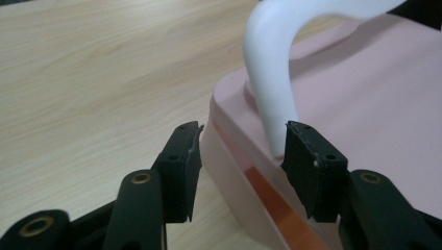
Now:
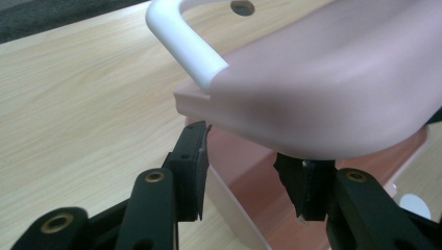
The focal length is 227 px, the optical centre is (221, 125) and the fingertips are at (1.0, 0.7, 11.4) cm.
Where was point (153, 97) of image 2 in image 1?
[168, 78]
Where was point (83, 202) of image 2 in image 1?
[91, 181]
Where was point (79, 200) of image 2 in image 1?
[87, 178]
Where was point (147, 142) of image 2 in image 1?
[158, 125]
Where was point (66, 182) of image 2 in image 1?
[73, 159]
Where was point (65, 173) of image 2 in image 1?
[72, 149]
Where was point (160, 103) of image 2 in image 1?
[174, 85]
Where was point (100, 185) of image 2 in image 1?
[108, 165]
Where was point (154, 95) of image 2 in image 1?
[169, 76]
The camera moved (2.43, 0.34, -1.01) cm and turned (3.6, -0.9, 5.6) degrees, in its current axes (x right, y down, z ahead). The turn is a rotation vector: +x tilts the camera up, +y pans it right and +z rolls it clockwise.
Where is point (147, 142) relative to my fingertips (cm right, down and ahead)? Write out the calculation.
Match in image 1: (158, 125)
Lens distortion: small
Without the rotation = (158, 125) rotated by (-3.6, 0.9, -5.6) degrees = (163, 145)
Shift in x = 163 - 147 = 16 px
Pixels from centre = 163 - 221 = -58 px
Depth = (focal length * move right - pixels from centre * move ahead) / shift = (227 * 2.43 - (-58) * (-1.01)) / 16 = (551.61 - 58.58) / 16 = 493.03 / 16 = 30.8 cm
Right of the camera = (x - centre x) * depth / focal length = (147 - 221) * 30.8 / 227 = -10.0 cm
Down from the camera = (y - centre y) * depth / focal length = (142 - 125) * 30.8 / 227 = 2.3 cm
From the fingertips = (right, down, depth) - fingertips = (-10.0, 2.3, 30.8) - (1.0, 0.7, 11.4) = (-11.0, 1.6, 19.4) cm
Would the fingertips close on that exact spot? no
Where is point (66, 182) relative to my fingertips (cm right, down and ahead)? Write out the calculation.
Match in image 1: (73, 159)
Lens distortion: small
Without the rotation = (73, 159) rotated by (-3.6, 0.9, -5.6) degrees = (81, 188)
Shift in x = 81 - 66 = 15 px
Pixels from centre = 81 - 221 = -140 px
Depth = (focal length * move right - pixels from centre * move ahead) / shift = (227 * 2.43 - (-140) * (-1.01)) / 15 = (551.61 - 141.4) / 15 = 410.21 / 15 = 27.3 cm
Right of the camera: about -18.8 cm
Down from the camera: about 7.0 cm
From the fingertips = (right, down, depth) - fingertips = (-18.8, 7.0, 27.3) - (1.0, 0.7, 11.4) = (-19.8, 6.3, 15.9) cm
Would the fingertips close on that exact spot? no
